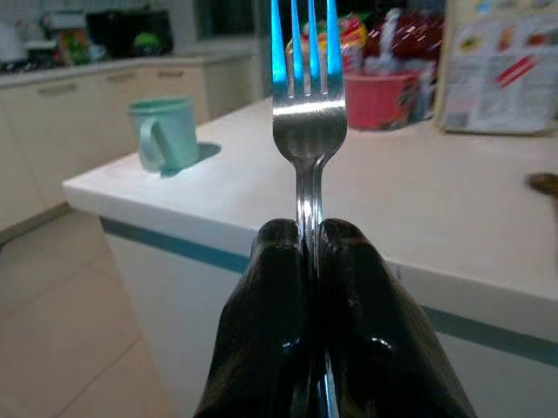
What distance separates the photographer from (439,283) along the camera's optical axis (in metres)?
0.25

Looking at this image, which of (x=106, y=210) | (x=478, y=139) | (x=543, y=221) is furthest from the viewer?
(x=478, y=139)

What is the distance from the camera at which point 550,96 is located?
1.470ft

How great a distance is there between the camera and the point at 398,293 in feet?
0.21

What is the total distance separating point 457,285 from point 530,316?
0.05m

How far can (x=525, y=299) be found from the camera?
0.22m

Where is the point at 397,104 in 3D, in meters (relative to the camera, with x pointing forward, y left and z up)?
(0.526, -0.178, 0.151)

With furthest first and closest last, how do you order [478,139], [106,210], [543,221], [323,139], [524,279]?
[478,139], [106,210], [543,221], [524,279], [323,139]

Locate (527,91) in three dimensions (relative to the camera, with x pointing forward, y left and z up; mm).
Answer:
(455, -325, 148)

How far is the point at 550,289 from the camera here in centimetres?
22.4

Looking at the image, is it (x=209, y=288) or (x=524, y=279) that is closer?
(x=524, y=279)

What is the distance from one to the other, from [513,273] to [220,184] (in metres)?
0.29

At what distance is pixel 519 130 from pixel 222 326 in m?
0.55

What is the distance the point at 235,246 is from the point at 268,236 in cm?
24.2

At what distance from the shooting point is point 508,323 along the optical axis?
9.25 inches

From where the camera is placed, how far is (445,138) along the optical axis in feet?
1.65

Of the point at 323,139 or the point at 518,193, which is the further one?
the point at 518,193

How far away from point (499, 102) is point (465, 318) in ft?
1.12

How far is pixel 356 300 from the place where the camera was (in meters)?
0.06

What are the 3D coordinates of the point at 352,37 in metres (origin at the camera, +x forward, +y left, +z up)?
(0.625, -0.133, 0.301)

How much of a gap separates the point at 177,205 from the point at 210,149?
0.18m

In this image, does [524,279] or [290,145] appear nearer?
[290,145]

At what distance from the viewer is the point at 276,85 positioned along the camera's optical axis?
12.3cm
